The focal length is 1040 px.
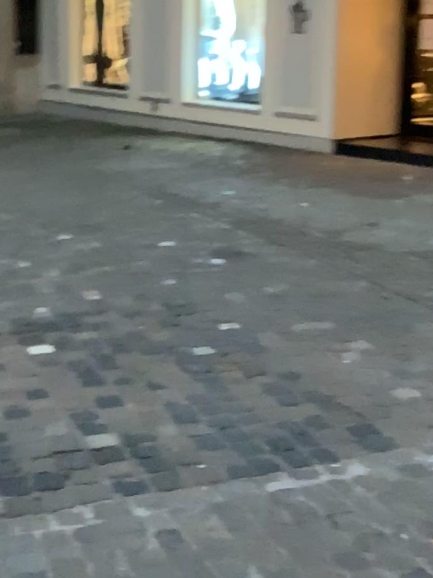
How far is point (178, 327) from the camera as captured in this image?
14.5 ft

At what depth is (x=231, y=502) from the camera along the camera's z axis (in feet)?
9.62

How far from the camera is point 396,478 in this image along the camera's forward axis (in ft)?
10.1

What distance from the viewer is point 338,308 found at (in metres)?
4.71
